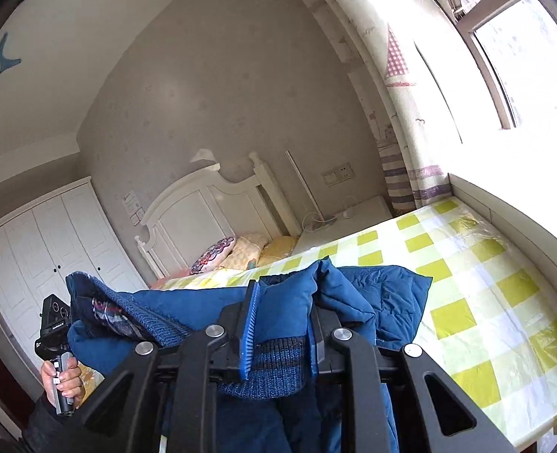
distance from the blue quilted jacket located at (387, 298) to the white headboard located at (212, 204): 5 ft.
camera-to-white headboard located at (212, 204) distance: 5 ft.
point (110, 245) depth from viewpoint: 7 ft.
